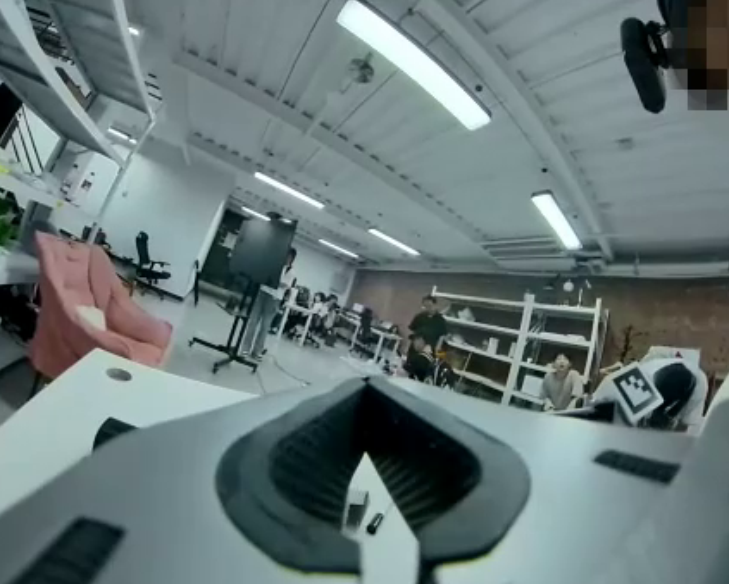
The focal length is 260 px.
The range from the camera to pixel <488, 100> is 1.58 metres.
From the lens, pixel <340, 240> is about 4.87 metres away.
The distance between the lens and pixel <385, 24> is 0.94 metres.
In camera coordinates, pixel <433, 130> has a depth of 2.13 metres.
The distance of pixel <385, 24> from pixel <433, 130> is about 1.32 metres.
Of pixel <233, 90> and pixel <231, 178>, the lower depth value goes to pixel <233, 90>.
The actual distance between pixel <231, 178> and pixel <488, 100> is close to 4.43 metres.
